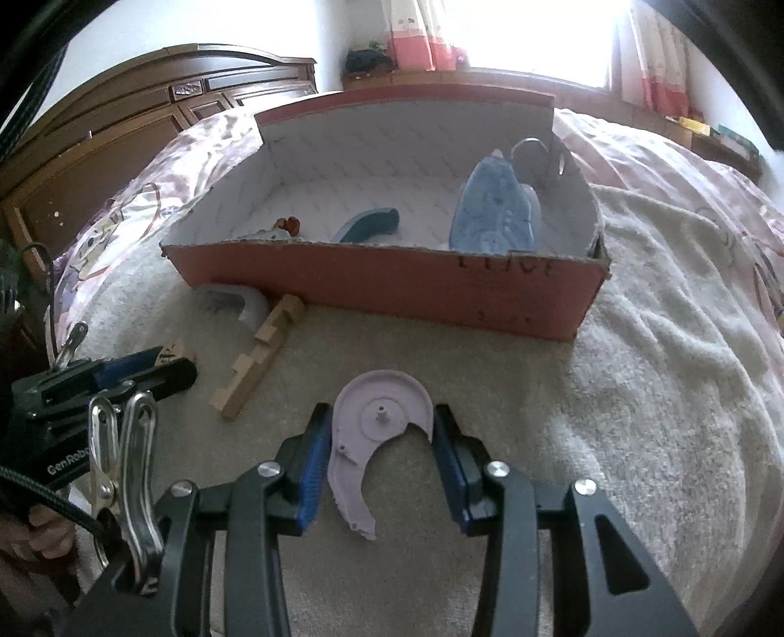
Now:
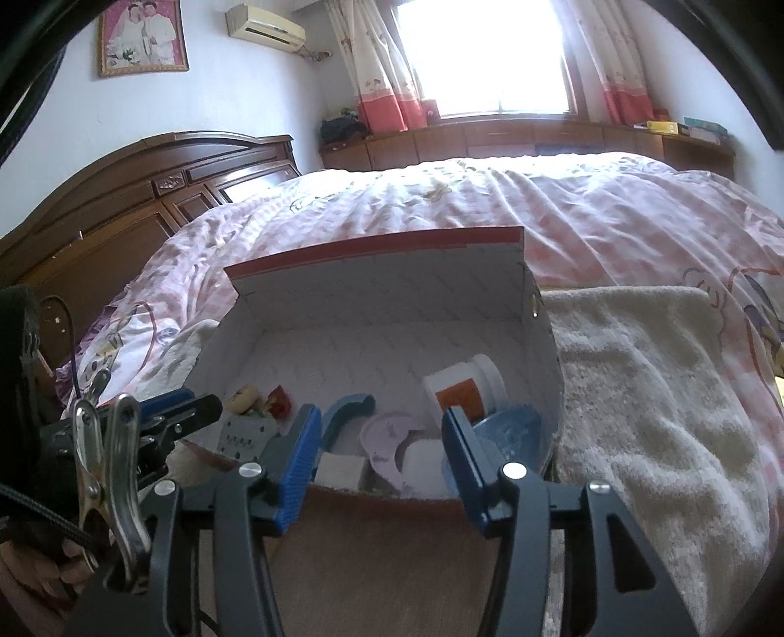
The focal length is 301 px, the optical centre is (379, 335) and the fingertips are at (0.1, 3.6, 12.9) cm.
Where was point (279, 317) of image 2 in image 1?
[303, 166]
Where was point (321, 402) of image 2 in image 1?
[342, 220]
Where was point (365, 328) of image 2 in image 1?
[393, 177]
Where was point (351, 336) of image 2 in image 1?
[376, 182]
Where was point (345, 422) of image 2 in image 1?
[366, 236]
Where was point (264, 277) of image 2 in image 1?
[297, 121]
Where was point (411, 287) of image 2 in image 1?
[444, 138]
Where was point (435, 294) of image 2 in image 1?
[466, 148]
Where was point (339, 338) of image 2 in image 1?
[365, 184]
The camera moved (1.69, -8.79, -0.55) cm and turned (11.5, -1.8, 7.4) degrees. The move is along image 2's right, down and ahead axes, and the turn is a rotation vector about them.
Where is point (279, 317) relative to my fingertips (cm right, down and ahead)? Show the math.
Match in image 1: (303, 166)
Lens distortion: too large to triangulate
Depth ≈ 30.6 cm
Right of the camera ≈ -10.6 cm
Down from the camera ≈ -1.9 cm
From the fingertips = (right, down, depth) - fingertips = (-10.6, -1.9, 30.6) - (0.1, 3.6, 12.9) = (-10.7, -5.5, 17.7) cm
Is that point where the fingertips would close? no
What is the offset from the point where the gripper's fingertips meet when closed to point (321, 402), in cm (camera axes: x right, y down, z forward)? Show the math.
Match in image 1: (342, 220)
Lens distortion: small
With the camera's turn undone = (342, 220) rotated by (-11.5, 1.8, -7.4) degrees = (343, 290)
Shift in y = 290 - 402 = -112 px
Pixels from centre = 290 - 335 = -45 px
Depth = (focal length × move down - pixels from centre × move ahead) / shift = (301 × (-8.79) - (-45) × (-0.55)) / (-112) = (-2645.79 - 24.75) / (-112) = -2670.54 / (-112) = 23.8 cm
Right of the camera ≈ -4.7 cm
Down from the camera ≈ 5.4 cm
From the fingertips = (right, down, depth) - fingertips = (-4.7, 5.4, 23.8) - (0.1, 3.6, 12.9) = (-4.8, 1.8, 10.9) cm
Is that point where the fingertips would close? no
